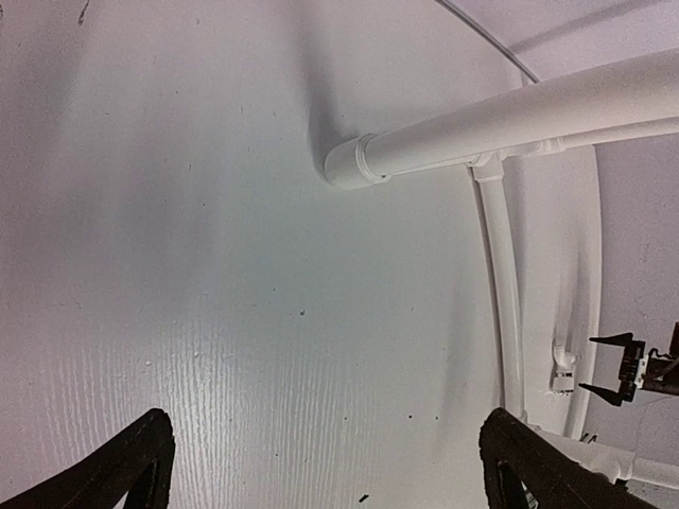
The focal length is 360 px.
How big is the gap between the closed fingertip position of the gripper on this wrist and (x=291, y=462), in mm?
187

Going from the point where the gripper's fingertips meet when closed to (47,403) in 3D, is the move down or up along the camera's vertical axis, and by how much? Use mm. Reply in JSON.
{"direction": "down", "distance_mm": 41}

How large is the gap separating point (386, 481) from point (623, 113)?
0.339 meters

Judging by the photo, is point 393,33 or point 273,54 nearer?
point 273,54

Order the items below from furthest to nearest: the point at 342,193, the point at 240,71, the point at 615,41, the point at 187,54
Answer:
the point at 615,41
the point at 342,193
the point at 240,71
the point at 187,54

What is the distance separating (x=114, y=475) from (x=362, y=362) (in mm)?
235

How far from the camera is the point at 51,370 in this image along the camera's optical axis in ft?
0.524

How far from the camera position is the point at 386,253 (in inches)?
11.66

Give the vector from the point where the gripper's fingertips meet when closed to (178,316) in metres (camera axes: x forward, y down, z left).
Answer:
(0.112, -0.010, 0.093)

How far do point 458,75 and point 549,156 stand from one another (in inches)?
10.01

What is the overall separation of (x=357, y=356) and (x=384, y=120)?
201 mm

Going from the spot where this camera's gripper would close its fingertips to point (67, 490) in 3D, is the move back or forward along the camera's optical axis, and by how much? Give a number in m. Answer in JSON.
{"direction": "back", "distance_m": 0.046}

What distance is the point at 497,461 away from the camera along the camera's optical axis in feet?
0.267

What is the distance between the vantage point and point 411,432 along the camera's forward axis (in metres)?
0.309

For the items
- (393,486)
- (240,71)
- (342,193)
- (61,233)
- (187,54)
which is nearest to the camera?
(61,233)

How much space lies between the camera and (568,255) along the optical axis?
0.532 metres

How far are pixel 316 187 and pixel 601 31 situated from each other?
52.9 centimetres

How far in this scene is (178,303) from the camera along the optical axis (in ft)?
0.678

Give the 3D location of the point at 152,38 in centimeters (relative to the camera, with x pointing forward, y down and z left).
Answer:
(19.6, -14.2, 12.1)

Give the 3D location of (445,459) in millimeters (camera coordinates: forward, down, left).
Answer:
(338, 233, -126)

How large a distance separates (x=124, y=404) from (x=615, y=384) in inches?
36.11

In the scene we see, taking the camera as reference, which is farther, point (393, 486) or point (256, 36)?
point (393, 486)

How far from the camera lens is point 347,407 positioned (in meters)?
0.270

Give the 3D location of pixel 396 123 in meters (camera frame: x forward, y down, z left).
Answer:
(0.309, -0.112, -0.059)

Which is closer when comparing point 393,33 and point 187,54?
point 187,54

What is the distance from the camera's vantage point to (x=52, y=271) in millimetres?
165

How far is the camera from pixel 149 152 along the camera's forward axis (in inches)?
7.81
